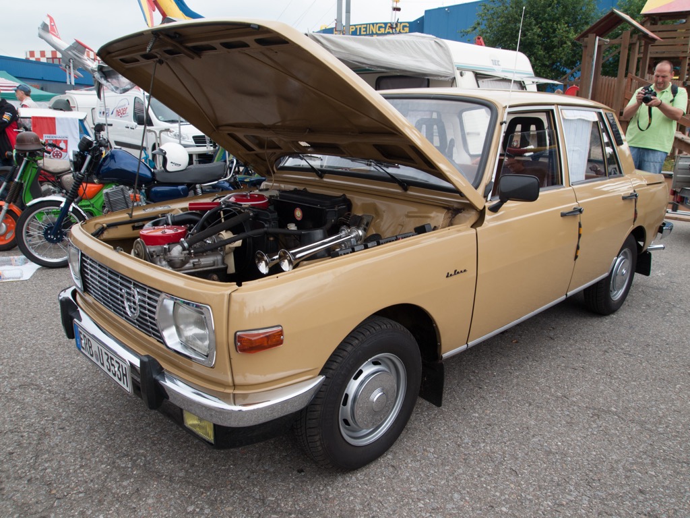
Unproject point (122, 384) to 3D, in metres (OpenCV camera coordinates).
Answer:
(-1.01, 0.56, 2.19)

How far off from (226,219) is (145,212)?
0.65m

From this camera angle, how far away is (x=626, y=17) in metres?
9.61

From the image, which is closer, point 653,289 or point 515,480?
point 515,480

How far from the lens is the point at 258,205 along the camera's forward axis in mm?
2949

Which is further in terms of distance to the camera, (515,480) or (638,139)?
(638,139)

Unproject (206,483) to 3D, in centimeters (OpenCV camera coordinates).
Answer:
(-65, 106, 228)

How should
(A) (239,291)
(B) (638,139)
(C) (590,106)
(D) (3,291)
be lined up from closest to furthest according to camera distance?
1. (A) (239,291)
2. (C) (590,106)
3. (D) (3,291)
4. (B) (638,139)

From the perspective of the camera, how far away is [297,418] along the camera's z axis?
2072mm

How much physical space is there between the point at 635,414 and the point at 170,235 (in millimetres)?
2862

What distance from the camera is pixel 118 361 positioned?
217 cm

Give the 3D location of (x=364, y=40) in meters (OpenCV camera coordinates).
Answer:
(0.35, -3.87, 8.57)

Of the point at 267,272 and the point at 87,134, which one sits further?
the point at 87,134

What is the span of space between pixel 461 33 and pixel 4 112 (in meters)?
21.0

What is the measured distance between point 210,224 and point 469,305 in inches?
61.9

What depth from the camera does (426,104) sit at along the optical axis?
3.02 meters

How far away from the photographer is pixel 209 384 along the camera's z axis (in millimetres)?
1877

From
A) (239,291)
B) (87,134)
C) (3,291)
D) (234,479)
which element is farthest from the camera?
(87,134)

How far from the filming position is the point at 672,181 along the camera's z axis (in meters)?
7.21

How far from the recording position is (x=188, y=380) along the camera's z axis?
6.29ft

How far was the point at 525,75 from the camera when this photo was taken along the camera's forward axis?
11.1 metres

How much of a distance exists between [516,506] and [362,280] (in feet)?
4.07

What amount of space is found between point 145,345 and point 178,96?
1747mm
